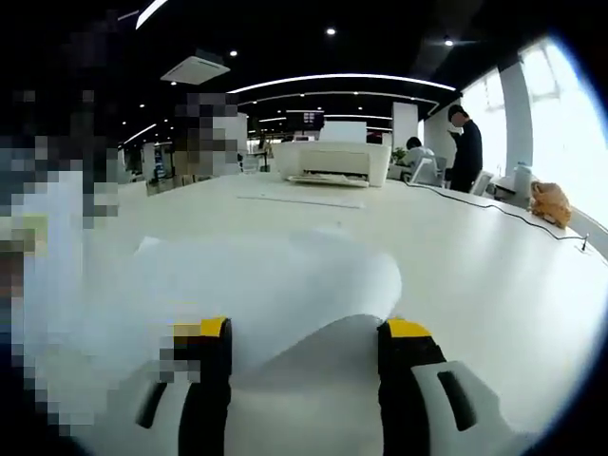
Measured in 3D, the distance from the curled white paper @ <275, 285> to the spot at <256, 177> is 83.8 centimetres.
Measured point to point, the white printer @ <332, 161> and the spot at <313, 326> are 64.8 centimetres apart.
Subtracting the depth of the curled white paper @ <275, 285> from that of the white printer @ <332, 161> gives 51.7 centimetres.
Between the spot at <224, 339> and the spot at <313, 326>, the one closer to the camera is the spot at <224, 339>.
